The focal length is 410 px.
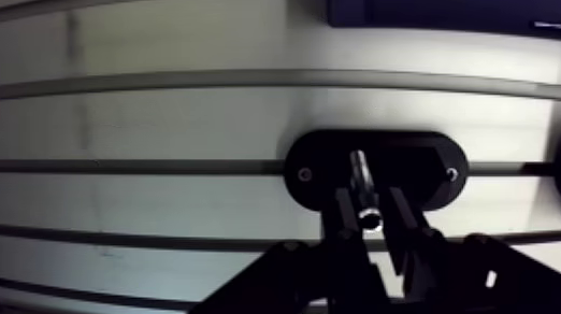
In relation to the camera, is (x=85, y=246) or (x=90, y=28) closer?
(x=90, y=28)

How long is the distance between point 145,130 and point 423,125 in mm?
156

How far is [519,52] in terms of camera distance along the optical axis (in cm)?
20.3

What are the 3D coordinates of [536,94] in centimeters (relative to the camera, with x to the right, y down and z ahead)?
(15.7, -4.0, 21.7)

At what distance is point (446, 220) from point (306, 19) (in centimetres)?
14.4

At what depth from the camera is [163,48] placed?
21.1 centimetres

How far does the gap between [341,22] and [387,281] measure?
0.541ft

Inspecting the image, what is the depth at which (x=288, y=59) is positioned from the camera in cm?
21.1

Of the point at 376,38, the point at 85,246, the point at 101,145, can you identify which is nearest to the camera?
the point at 376,38

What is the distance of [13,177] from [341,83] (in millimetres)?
222

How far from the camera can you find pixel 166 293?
26.0cm

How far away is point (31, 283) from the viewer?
10.46 inches

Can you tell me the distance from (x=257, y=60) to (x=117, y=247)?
0.491 feet

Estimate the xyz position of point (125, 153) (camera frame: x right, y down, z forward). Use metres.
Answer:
(-0.091, -0.002, 0.230)

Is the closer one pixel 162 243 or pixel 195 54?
pixel 195 54

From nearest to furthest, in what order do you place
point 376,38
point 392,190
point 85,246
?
point 392,190, point 376,38, point 85,246

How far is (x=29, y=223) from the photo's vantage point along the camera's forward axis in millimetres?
249

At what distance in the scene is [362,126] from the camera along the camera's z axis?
22.0 centimetres

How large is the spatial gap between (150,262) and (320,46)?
17.0 cm

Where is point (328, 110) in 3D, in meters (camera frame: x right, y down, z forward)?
(0.025, -0.025, 0.219)

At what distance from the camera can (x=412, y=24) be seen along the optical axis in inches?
7.24

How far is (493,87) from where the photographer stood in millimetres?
217

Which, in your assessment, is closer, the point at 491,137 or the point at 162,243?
the point at 491,137
